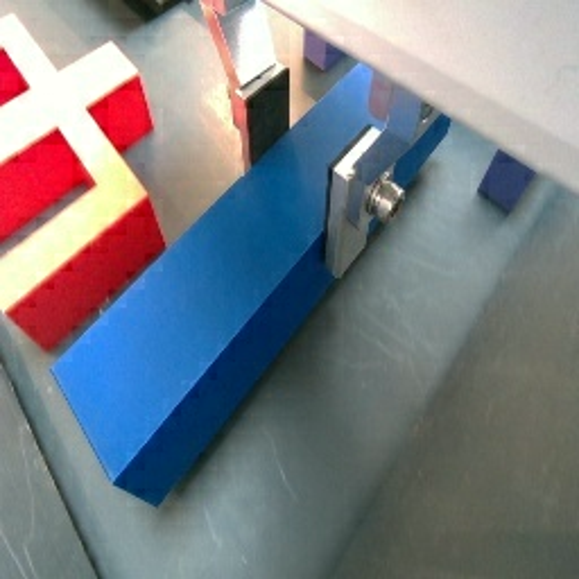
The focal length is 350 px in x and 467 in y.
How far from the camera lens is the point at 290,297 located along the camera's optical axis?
0.145 meters

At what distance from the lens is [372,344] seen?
0.164 metres

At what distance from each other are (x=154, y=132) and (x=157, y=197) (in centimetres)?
4.2

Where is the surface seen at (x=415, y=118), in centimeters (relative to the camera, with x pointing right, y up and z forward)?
(4.1, 3.9, 10.8)

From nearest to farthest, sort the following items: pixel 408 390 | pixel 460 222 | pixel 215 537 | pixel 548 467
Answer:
pixel 548 467 → pixel 215 537 → pixel 408 390 → pixel 460 222

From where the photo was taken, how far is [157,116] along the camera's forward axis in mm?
225

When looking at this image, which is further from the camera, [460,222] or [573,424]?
[460,222]

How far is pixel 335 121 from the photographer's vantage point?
170 mm

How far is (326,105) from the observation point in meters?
0.174

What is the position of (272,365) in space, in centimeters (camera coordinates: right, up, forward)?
(-0.5, -2.6, 16.0)

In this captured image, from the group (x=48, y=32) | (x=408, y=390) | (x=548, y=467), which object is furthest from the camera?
(x=48, y=32)

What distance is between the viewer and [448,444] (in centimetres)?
12.6

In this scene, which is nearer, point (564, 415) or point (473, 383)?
point (564, 415)

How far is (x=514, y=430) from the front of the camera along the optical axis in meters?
0.114

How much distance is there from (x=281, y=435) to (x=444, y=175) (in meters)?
0.147

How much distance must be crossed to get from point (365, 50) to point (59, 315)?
15.1 cm

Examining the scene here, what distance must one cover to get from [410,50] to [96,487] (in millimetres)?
154

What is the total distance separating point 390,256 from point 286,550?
0.375ft

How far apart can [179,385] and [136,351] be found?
0.063 ft

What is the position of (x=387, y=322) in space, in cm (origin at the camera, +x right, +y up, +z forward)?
(5.0, -1.2, 16.8)

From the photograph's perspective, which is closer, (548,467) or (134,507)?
(548,467)

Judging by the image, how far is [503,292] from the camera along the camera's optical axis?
0.525ft

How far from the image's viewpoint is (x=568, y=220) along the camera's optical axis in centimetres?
16.5
